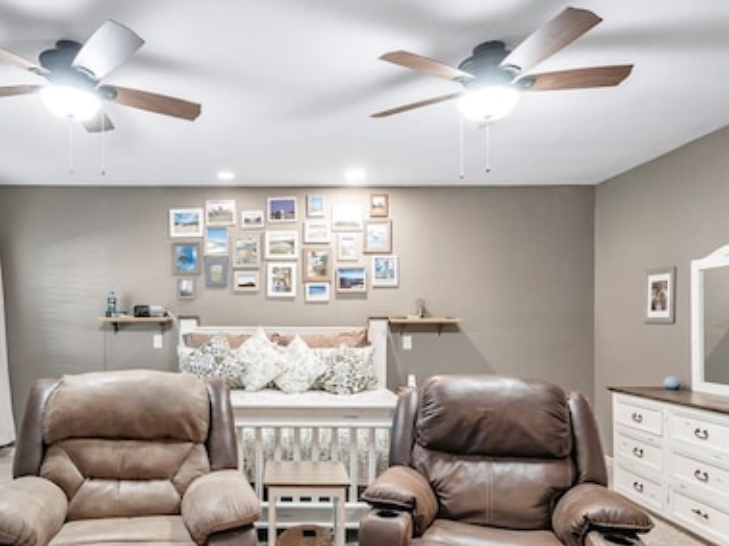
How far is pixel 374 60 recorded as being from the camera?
2833 mm

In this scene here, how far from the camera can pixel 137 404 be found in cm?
222

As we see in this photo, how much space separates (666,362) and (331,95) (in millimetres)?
3388

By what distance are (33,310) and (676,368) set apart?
562 centimetres

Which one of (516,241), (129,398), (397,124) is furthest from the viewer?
(516,241)

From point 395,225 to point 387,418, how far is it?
8.90 feet

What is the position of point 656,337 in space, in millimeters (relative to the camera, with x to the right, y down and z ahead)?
(2312, 548, 4724)

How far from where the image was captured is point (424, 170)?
4927 millimetres

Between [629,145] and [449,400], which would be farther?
[629,145]

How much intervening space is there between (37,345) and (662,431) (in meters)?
5.24

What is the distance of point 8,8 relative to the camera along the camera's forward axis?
2.15 meters

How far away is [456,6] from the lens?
243cm

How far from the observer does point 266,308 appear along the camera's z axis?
5.14 meters

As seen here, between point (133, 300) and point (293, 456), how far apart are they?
281cm

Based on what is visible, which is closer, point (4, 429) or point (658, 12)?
point (658, 12)

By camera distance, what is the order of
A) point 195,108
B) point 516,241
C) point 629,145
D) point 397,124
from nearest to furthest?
point 195,108 → point 397,124 → point 629,145 → point 516,241

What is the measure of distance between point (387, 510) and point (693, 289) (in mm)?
3313

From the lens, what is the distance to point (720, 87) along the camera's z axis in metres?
3.49

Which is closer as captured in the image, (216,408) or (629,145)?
(216,408)

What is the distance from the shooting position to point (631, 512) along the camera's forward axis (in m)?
1.96

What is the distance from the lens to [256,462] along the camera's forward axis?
283cm

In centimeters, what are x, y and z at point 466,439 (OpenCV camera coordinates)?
(44, 75, 244)

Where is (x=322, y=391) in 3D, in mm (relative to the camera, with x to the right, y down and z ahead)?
(-339, 905, 3984)
